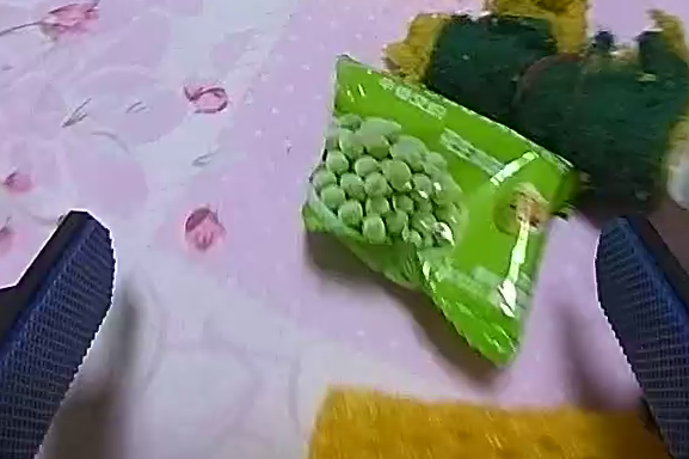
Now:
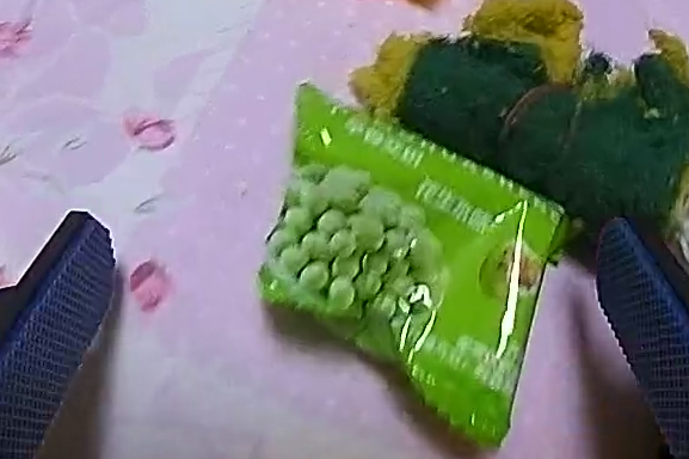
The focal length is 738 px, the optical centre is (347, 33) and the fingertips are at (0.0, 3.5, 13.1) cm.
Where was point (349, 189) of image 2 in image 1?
[381, 137]
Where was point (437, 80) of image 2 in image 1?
[459, 51]
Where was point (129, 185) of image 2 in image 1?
[185, 144]
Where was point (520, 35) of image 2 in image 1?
[532, 11]
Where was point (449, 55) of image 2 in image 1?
[470, 30]
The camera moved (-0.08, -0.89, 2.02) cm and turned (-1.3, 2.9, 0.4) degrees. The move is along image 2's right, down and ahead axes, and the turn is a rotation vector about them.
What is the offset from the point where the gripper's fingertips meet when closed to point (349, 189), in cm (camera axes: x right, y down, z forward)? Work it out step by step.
Same point in image 1: (381, 137)
Lens distortion: small
Without the rotation = (381, 137) rotated by (1.3, -2.9, -0.4) degrees = (344, 120)
Parallax in y = 120 - 189 = -69 px
Pixels from centre = 120 - 33 = 87 px
Depth = (focal length · move down - pixels from centre · move ahead) / parallax = (738 · (-0.89) - 87 · 2.02) / (-69) = (-656.82 - 175.74) / (-69) = -832.56 / (-69) = 12.1 cm
Right of the camera = (x - centre x) · depth / focal length = (349 - 347) · 12.1 / 738 = 0.0 cm
Down from the camera = (y - centre y) · depth / focal length = (189 - 33) · 12.1 / 738 = 2.6 cm
Offset = (right, down, depth) - fingertips = (0.0, 2.6, 12.1) - (0.0, 3.5, 13.1) = (0.0, -0.9, -1.0) cm
Would the fingertips close on that exact spot? maybe
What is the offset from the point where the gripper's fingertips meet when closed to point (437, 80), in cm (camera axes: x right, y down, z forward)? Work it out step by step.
Same point in image 1: (459, 51)
Lens distortion: small
Without the rotation = (459, 51) rotated by (1.3, -2.9, -0.4) degrees = (421, 34)
Parallax in y = 34 - 80 = -46 px
Pixels from centre = 34 - 33 = 1 px
Depth = (focal length · move down - pixels from centre · move ahead) / parallax = (738 · (-0.89) - 1 · 2.02) / (-46) = (-656.82 - 2.02) / (-46) = -658.84 / (-46) = 14.3 cm
Right of the camera = (x - centre x) · depth / focal length = (437 - 347) · 14.3 / 738 = 1.7 cm
Down from the camera = (y - centre y) · depth / focal length = (80 - 33) · 14.3 / 738 = 0.9 cm
Offset = (right, down, depth) - fingertips = (1.7, 0.9, 14.3) - (0.0, 3.5, 13.1) = (1.7, -2.6, 1.2) cm
Would the fingertips close on that exact spot? no
